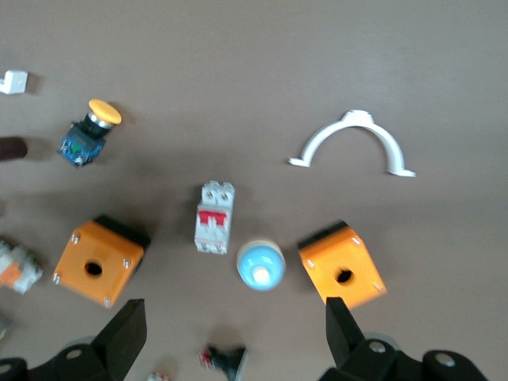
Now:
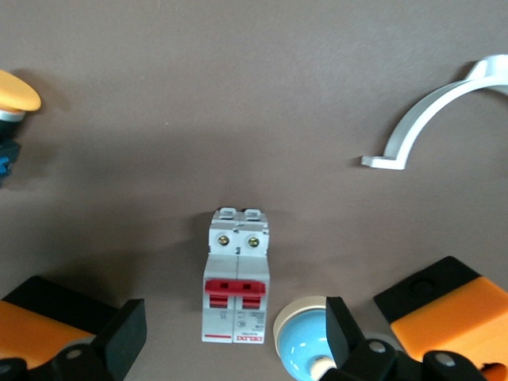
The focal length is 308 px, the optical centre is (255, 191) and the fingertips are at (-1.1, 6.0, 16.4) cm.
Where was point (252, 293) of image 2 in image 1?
[220, 216]
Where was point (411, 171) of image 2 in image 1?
[317, 168]
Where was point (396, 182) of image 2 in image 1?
[308, 174]
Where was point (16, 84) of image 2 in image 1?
[111, 109]
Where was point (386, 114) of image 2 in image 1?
[302, 136]
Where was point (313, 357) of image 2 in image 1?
[254, 266]
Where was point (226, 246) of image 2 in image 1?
[211, 199]
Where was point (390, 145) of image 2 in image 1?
[303, 153]
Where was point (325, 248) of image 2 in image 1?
[268, 209]
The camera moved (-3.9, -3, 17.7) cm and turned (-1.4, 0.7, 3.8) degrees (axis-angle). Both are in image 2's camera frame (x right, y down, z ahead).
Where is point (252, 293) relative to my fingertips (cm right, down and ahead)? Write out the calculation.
Same point in image 1: (220, 216)
Lens distortion: small
With the camera's turn undone = (220, 216) rotated by (1.4, -0.7, -3.8) degrees = (218, 211)
Shift in y = 211 - 293 = -82 px
Pixels from centre = 211 - 191 = 20 px
Depth = (focal length * move down - pixels from centre * move ahead) / shift = (308 * (-3) - 20 * 17.7) / (-82) = (-924 - 354) / (-82) = -1278 / (-82) = 15.6 cm
Right of the camera = (x - centre x) * depth / focal length = (252 - 255) * 15.6 / 308 = -0.2 cm
Down from the camera = (y - centre y) * depth / focal length = (293 - 191) * 15.6 / 308 = 5.2 cm
From the fingertips = (right, down, depth) - fingertips = (-0.2, 5.2, 15.6) - (-1.1, 6.0, 16.4) = (0.9, -0.8, -0.8) cm
Would the fingertips close on that exact spot? yes
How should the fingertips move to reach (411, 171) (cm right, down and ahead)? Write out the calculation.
Same point in image 1: (317, 168)
Lens distortion: small
With the camera's turn undone = (317, 168) rotated by (1.4, -0.7, -3.8) degrees = (311, 157)
Shift in x = 311 - 411 = -100 px
Pixels from centre = 311 - 255 = 56 px
Depth = (focal length * move right - pixels from centre * move ahead) / shift = (308 * (-3.9) - 56 * 17.7) / (-100) = (-1201.2 - 991.2) / (-100) = -2192.4 / (-100) = 21.9 cm
Right of the camera = (x - centre x) * depth / focal length = (411 - 255) * 21.9 / 308 = 11.1 cm
Down from the camera = (y - centre y) * depth / focal length = (171 - 191) * 21.9 / 308 = -1.4 cm
From the fingertips = (right, down, depth) - fingertips = (11.1, -1.4, 21.9) - (-1.1, 6.0, 16.4) = (12.2, -7.4, 5.5) cm
Would the fingertips close on that exact spot? no
